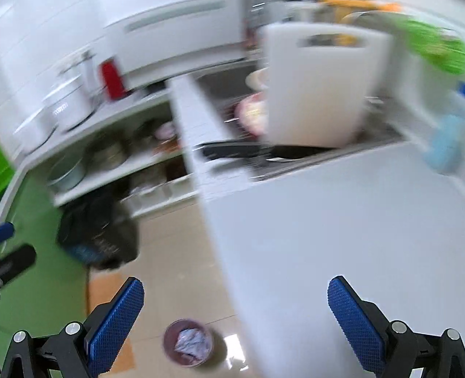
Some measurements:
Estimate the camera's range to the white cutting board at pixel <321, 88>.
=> The estimated depth of the white cutting board at pixel <321, 88> from the camera is 322 millimetres.
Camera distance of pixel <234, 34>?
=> Seen from the camera, pixel <234, 34> lies at a depth of 828 millimetres.
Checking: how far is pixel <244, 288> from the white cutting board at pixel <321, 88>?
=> A straight line from pixel <244, 288> to the white cutting board at pixel <321, 88> would be 323 millimetres long.
